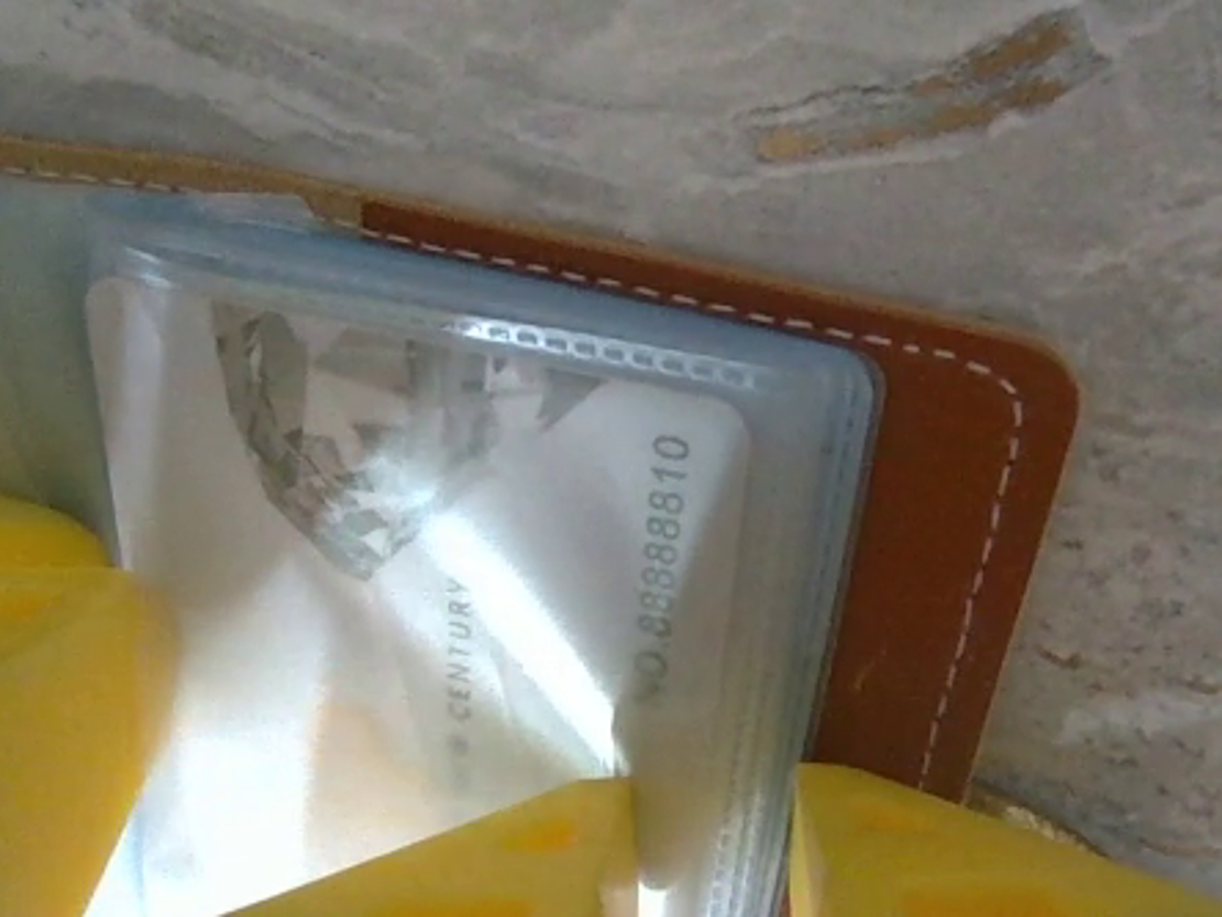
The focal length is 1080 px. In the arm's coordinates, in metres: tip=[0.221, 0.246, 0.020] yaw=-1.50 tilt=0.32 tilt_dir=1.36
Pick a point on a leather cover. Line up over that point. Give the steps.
Leather cover: at (978, 400)
Where the gripper would land: (715, 824)
Gap right in the picture ≈ 0.020 m
Gap up in the picture ≈ 0.039 m
Picture right, in the arm's axes = (cos(yaw), sin(yaw)) = (cos(-1.50), sin(-1.50)) = (0.071, -0.997)
Picture up, in the arm's axes = (-sin(yaw), cos(yaw)) = (0.997, 0.071)
Move = gap right × picture right + gap up × picture up = 0.020 × (0.071, -0.997) + 0.039 × (0.997, 0.071) = (0.040, -0.017) m
Goal = tip + move = (0.221, 0.246) + (0.040, -0.017) = (0.261, 0.229) m
Length of the move = √(0.040² + (-0.017)²) = 0.043 m
Already lined up (within 0.02 m)? 0.043 ≥ 0.02, so no
